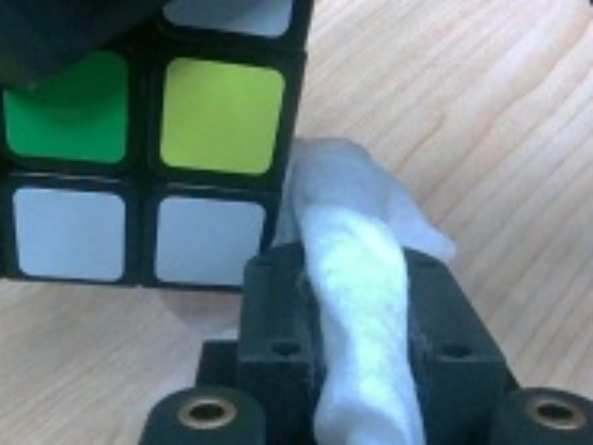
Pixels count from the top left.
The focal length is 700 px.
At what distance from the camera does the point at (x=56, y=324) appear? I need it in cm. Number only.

18

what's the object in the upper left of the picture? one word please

cube

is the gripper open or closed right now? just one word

closed

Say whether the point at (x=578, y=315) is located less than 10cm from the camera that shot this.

no

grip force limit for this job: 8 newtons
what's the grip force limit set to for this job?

the grip force limit is 8 newtons.

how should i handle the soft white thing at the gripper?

gently, without tugging or tearing it

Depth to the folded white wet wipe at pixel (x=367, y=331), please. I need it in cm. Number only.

8

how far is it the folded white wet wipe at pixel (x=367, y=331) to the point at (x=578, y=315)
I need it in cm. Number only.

12

